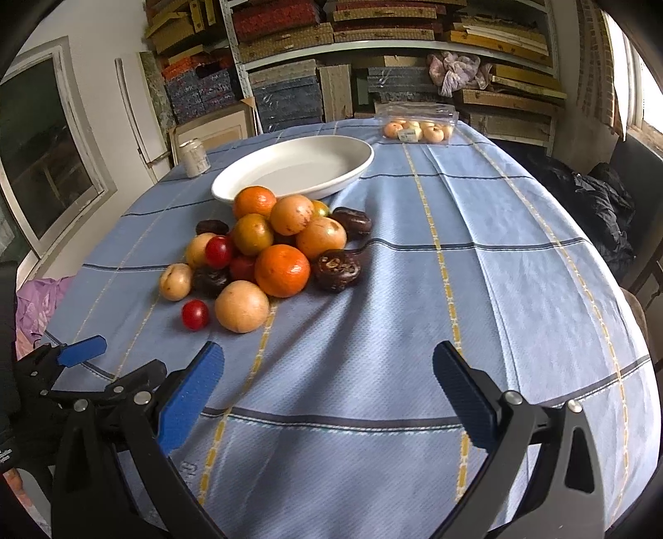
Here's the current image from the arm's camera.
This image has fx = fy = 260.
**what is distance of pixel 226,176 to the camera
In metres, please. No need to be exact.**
Roughly 0.39 metres.

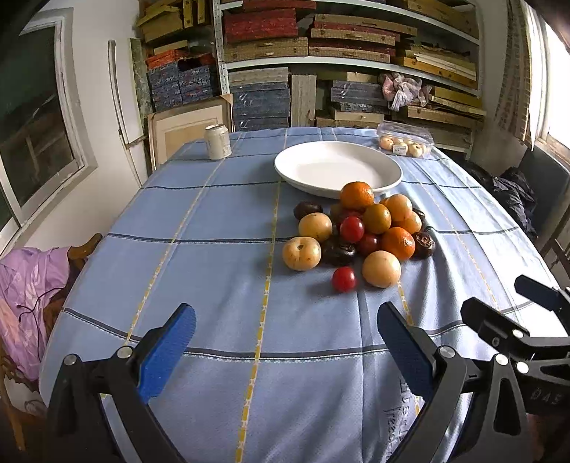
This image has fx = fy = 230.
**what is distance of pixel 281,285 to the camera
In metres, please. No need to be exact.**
Roughly 0.25 metres.

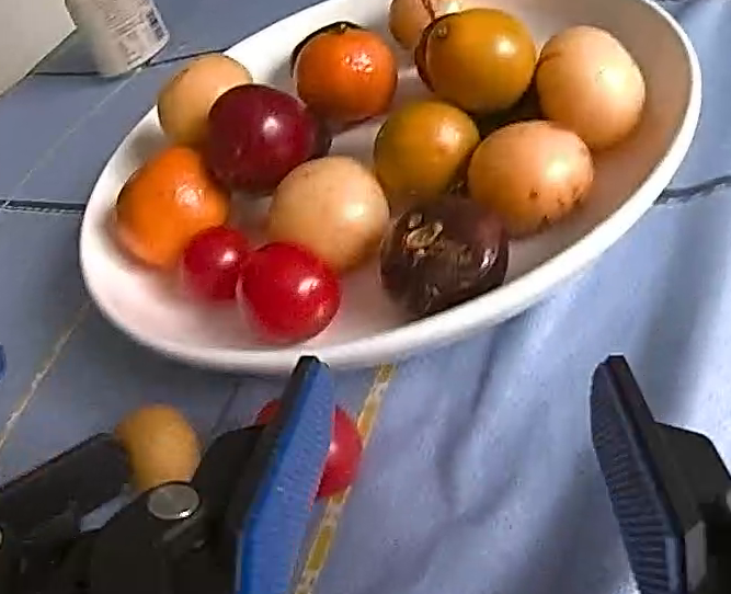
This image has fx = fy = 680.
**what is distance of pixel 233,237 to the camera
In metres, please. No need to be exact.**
Roughly 0.23 metres.

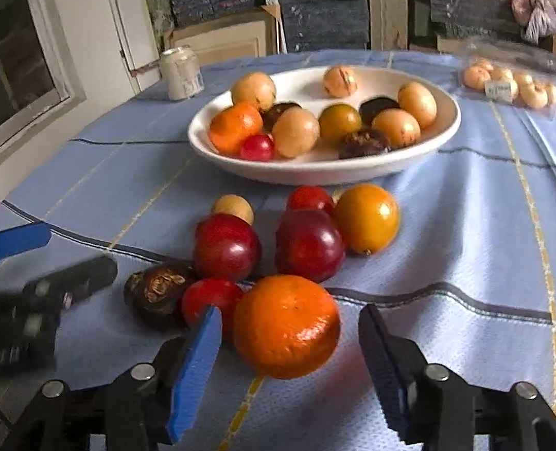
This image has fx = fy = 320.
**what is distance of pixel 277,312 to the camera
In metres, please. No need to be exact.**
Roughly 0.12 metres.

